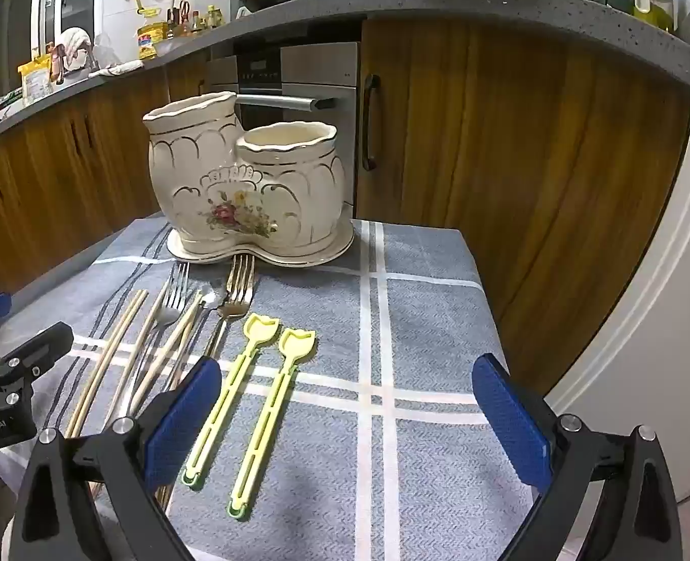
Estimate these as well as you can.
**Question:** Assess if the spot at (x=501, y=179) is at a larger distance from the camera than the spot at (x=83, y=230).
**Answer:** No

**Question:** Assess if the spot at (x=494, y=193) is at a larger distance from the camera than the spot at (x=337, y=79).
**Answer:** No

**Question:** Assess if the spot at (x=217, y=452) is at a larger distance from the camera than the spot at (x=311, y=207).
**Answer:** No

